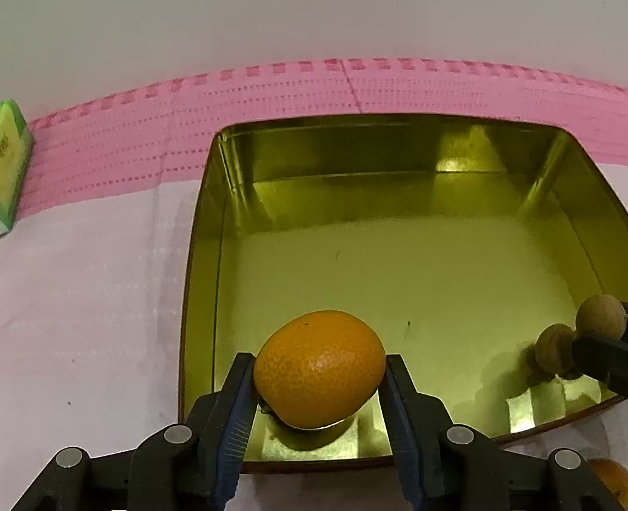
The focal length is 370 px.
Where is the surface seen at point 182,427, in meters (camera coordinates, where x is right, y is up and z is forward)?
(-0.031, -0.041, 0.078)

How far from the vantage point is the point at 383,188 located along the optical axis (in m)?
0.24

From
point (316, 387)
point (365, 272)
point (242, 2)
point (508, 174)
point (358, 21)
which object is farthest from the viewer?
point (358, 21)

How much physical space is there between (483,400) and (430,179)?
0.15 metres

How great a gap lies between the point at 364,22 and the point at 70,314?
1.151 feet

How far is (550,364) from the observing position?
15.2cm

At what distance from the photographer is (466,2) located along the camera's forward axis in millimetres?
295

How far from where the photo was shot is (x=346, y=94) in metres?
0.30

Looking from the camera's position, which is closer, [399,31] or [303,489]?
[303,489]

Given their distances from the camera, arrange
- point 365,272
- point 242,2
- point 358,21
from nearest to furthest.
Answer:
point 365,272
point 242,2
point 358,21

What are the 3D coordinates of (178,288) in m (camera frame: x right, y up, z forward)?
(-0.076, -0.018, 0.198)

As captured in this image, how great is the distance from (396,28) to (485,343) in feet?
1.01

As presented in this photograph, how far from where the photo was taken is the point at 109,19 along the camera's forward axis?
0.27 metres

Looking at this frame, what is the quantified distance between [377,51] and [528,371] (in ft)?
1.06

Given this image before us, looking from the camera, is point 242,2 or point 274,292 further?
point 242,2

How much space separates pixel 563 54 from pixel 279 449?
498mm

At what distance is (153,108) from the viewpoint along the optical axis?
306 mm

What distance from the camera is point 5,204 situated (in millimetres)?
225

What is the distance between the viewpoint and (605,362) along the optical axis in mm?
107

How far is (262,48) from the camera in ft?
1.06

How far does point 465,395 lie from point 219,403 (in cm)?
12.4

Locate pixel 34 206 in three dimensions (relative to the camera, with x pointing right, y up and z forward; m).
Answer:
(-0.235, 0.043, 0.248)

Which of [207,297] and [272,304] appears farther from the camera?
[272,304]
